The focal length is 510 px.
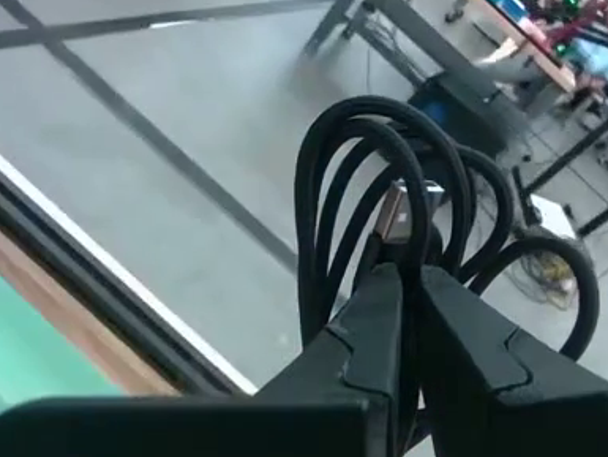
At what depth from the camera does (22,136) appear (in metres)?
1.54

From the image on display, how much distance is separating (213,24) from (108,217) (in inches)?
54.16

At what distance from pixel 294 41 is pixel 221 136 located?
1128 millimetres

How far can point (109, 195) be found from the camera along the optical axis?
1.58 meters

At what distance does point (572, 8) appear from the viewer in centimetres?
284.2

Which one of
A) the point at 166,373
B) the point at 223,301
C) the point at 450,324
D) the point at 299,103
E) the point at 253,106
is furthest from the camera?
the point at 299,103

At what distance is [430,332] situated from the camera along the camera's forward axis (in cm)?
8.3

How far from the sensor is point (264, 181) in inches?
79.12

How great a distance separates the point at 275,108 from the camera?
236.7cm

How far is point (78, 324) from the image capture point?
34.4cm

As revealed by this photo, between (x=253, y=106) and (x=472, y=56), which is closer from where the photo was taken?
(x=253, y=106)

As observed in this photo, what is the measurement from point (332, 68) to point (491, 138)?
102.0 cm

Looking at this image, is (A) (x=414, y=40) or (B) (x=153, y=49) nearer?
(B) (x=153, y=49)

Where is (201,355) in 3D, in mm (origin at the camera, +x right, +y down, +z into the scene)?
(-69, 86, 370)

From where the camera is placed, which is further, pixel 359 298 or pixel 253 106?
pixel 253 106

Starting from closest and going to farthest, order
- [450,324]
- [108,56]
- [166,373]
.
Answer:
[450,324]
[166,373]
[108,56]

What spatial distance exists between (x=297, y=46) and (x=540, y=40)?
129.4cm

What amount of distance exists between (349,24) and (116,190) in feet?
6.62

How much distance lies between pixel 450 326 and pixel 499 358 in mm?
11

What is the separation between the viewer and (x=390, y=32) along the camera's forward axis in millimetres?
3101

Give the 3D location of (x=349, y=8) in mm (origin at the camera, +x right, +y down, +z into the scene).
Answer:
(275, -1310, 3019)

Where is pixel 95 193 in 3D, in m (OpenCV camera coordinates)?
(-0.589, -0.101, 1.553)

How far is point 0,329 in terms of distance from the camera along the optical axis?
1.052ft
